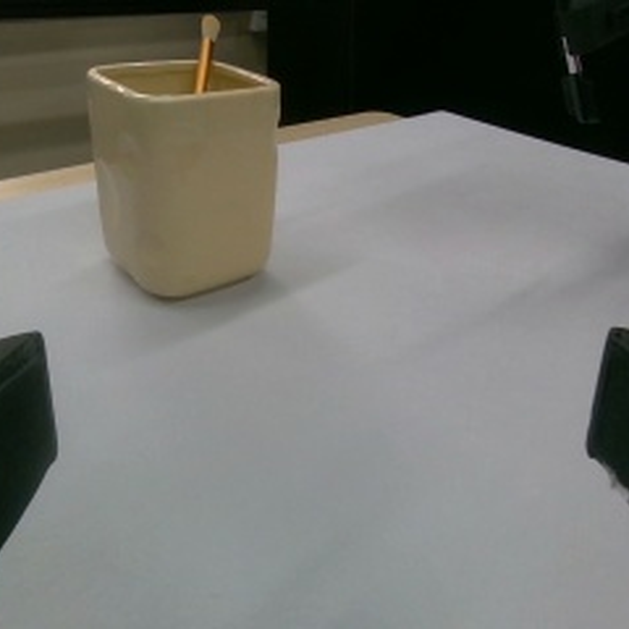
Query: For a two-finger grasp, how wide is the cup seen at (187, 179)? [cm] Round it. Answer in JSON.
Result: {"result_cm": 10}
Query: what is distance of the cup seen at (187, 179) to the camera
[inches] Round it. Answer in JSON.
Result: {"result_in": 11}
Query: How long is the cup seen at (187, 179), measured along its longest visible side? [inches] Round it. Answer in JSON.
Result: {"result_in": 5}
